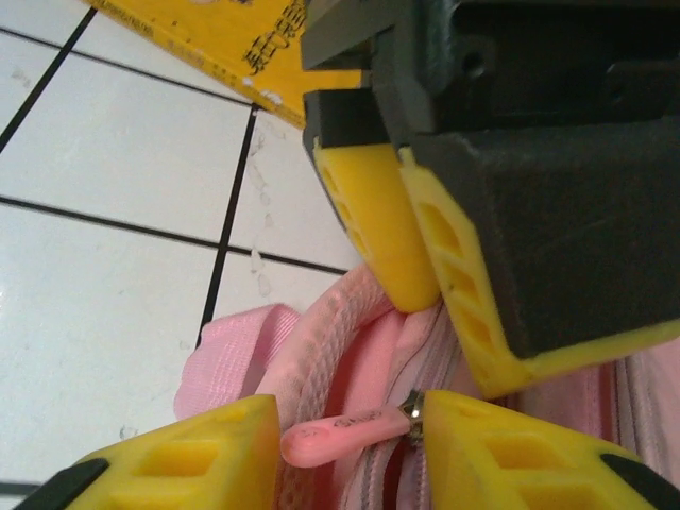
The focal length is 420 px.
Along the viewing direction, how far away is point column 62, row 216 (millimeters)? Digits only. 173
Which has more distance from the camera: point column 304, row 72 or point column 651, row 121? point column 304, row 72
Depth estimate for point column 57, row 287, please. I need it in millimeters. Digits only. 158
